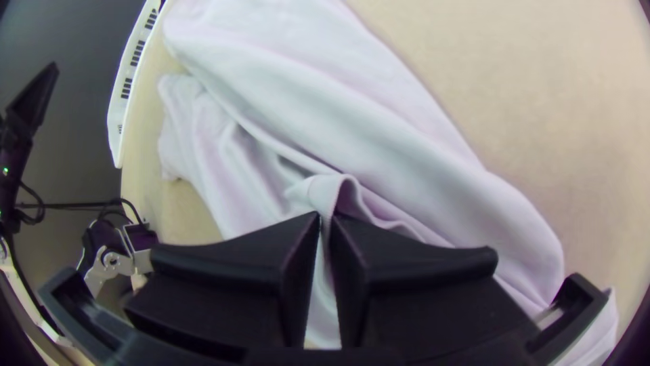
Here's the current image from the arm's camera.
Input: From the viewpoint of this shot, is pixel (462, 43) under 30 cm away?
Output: Yep.
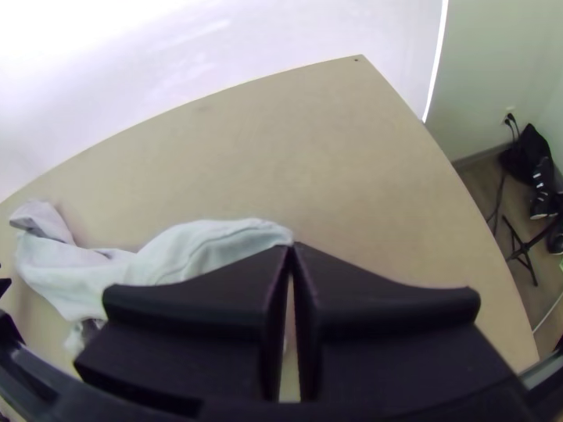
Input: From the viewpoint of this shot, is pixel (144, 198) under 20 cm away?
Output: Nope.
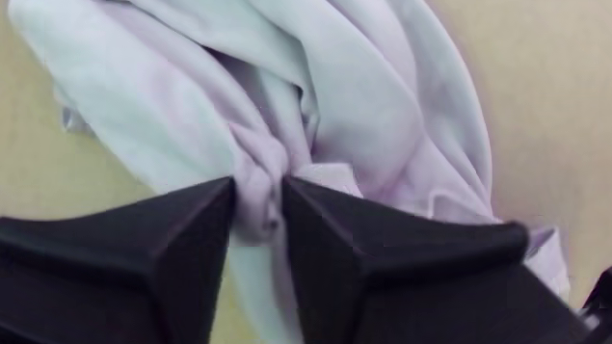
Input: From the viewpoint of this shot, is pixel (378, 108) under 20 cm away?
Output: Yep.
